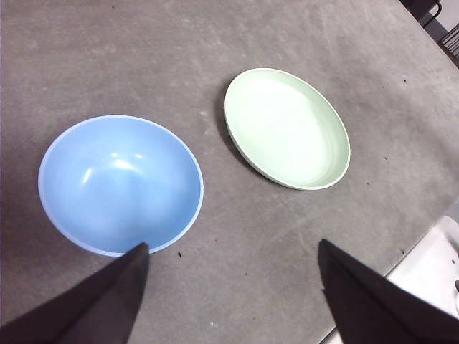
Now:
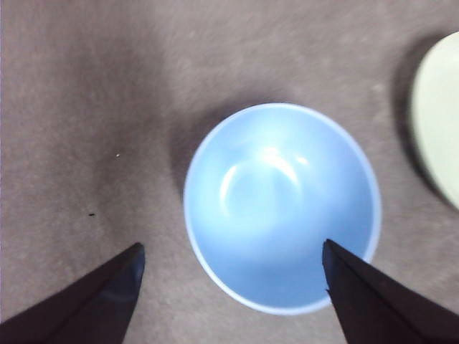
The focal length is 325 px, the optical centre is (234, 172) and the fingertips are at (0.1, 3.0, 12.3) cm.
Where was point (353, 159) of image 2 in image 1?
[183, 154]
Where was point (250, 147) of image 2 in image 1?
[101, 153]
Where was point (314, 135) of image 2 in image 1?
[151, 139]
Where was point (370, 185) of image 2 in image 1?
[197, 170]
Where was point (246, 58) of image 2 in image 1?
[93, 101]
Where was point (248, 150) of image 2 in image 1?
[99, 156]
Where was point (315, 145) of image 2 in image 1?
[154, 146]
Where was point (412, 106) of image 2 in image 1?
[226, 120]
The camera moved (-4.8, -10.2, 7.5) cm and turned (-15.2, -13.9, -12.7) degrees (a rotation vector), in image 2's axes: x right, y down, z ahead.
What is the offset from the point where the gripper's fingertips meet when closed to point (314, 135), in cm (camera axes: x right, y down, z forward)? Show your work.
Match in image 1: (151, 139)
Lens distortion: small
With the camera's turn undone = (151, 139) rotated by (15.2, 13.9, 12.7) degrees = (248, 40)
Disparity in y = 40 − 135 = -95 px
Pixels from centre = 40 − 172 = -132 px
Depth = (focal length × move down − pixels from centre × move ahead) / disparity = (325 × (-10.2) − (-132) × 7.5) / (-95) = (-3315 − (-990)) / (-95) = -2325 / (-95) = 24.5 cm
Right of the camera = (x − centre x) × depth / focal length = (314 − 234) × 24.5 / 325 = 6.0 cm
Down from the camera = (y − centre y) × depth / focal length = (135 − 172) × 24.5 / 325 = -2.8 cm
Offset = (right, down, depth) − fingertips = (6.0, -2.8, 24.5) − (0.1, 3.0, 12.3) = (5.9, -5.8, 12.2) cm
Between the fingers? no
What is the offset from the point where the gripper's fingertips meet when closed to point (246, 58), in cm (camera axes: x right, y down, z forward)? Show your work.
Match in image 1: (93, 101)
Lens distortion: small
With the camera's turn undone = (93, 101) rotated by (15.2, 13.9, 12.7) degrees = (198, -11)
Disparity in y = -11 − 58 = -69 px
Pixels from centre = -11 − 172 = -183 px
Depth = (focal length × move down − pixels from centre × move ahead) / disparity = (325 × (-10.2) − (-183) × 7.5) / (-69) = (-3315 − (-1372.5)) / (-69) = -1942.5 / (-69) = 28.2 cm
Right of the camera = (x − centre x) × depth / focal length = (246 − 234) × 28.2 / 325 = 1.0 cm
Down from the camera = (y − centre y) × depth / focal length = (58 − 172) × 28.2 / 325 = -9.9 cm
Offset = (right, down, depth) − fingertips = (1.0, -9.9, 28.2) − (0.1, 3.0, 12.3) = (0.9, -12.9, 15.9) cm
Between the fingers? no
